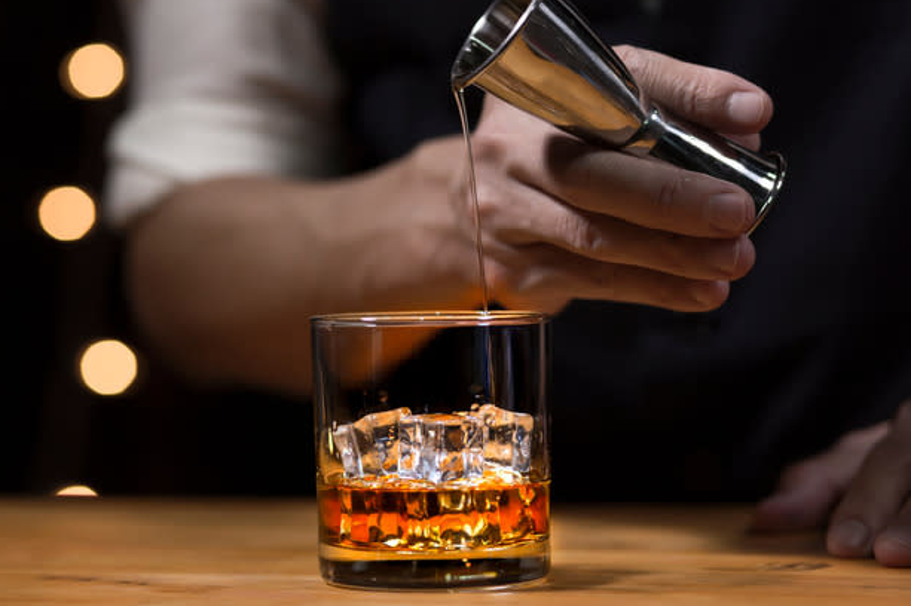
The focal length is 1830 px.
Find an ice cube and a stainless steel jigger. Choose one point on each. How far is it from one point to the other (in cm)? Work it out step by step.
Ice cube: at (440, 447), depth ≈ 60.0 cm
Stainless steel jigger: at (592, 88), depth ≈ 60.1 cm
Offset across the image ≈ 12.8 cm
Depth offset = 60.1 − 60.0 = 0.1 cm
Straight-line distance = √(offset across the image² + depth offset²) = √(12.8² + 0.1²) = 12.8 cm
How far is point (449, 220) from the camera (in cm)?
78.6
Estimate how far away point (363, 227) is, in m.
0.88
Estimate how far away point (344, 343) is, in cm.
61.0
